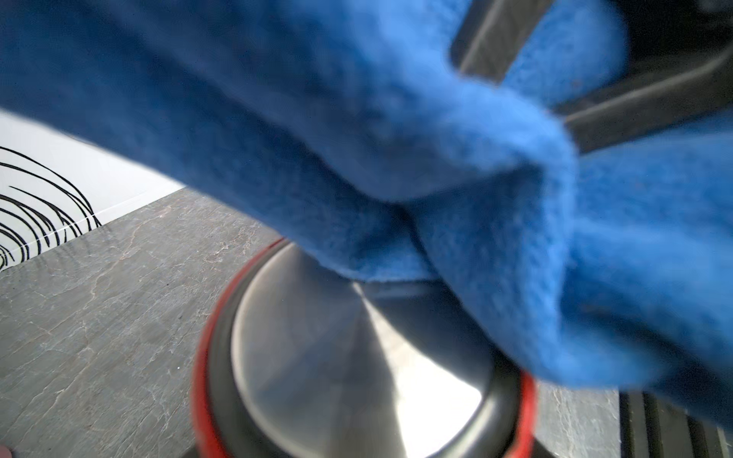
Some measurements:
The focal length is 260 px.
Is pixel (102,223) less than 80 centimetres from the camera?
yes
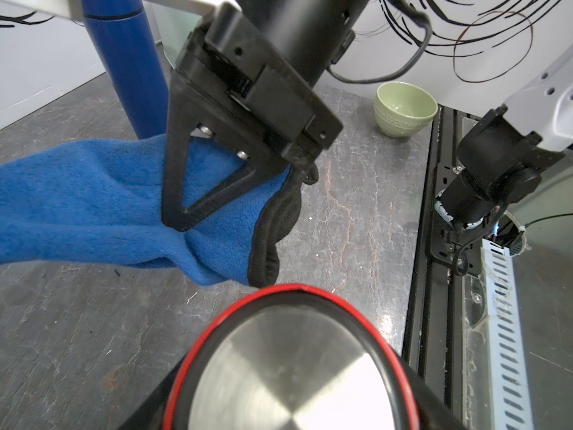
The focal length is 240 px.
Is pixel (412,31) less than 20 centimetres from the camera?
no
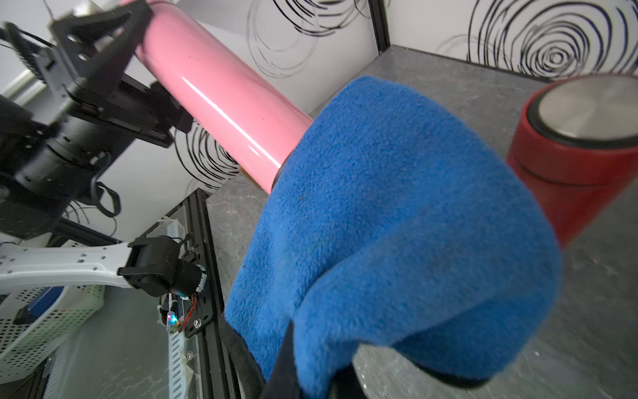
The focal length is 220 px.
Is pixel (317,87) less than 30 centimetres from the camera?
no
